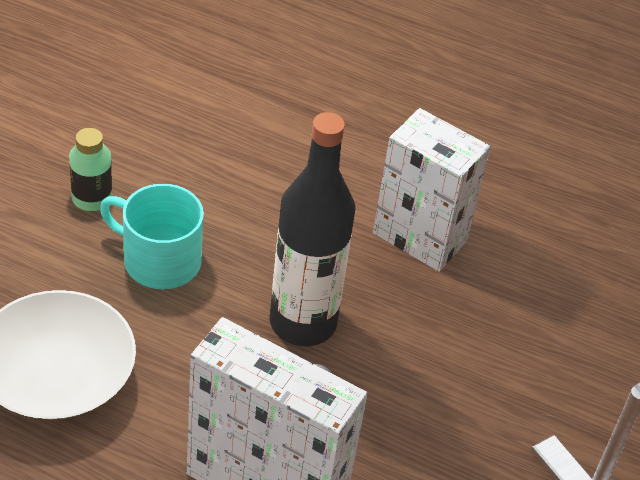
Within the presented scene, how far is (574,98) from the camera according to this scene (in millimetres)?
1833

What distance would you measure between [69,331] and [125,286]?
0.091 metres

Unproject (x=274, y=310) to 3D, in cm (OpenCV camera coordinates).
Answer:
(-4.9, 7.7, 150.7)

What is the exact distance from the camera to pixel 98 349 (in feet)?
4.868

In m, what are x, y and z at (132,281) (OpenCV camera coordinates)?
(-0.211, 0.047, 1.559)

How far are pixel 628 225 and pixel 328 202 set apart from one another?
19.12 inches

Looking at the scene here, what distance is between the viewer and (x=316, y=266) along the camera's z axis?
1.420 metres

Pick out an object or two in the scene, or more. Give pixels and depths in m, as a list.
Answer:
- mug (163,223): 1.600 m
- box (430,188): 1.532 m

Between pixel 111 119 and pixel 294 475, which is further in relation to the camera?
pixel 111 119

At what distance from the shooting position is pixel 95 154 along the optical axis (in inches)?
61.80

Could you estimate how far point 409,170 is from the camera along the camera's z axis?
1.535m

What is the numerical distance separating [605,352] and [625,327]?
0.047 m

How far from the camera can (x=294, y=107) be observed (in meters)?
1.773

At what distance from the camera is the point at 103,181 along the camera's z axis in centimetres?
159.6

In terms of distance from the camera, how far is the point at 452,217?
1539mm

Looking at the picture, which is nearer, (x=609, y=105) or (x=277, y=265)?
(x=277, y=265)

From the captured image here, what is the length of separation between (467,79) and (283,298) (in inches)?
20.20

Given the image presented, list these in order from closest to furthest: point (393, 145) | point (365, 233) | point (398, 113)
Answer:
1. point (393, 145)
2. point (365, 233)
3. point (398, 113)
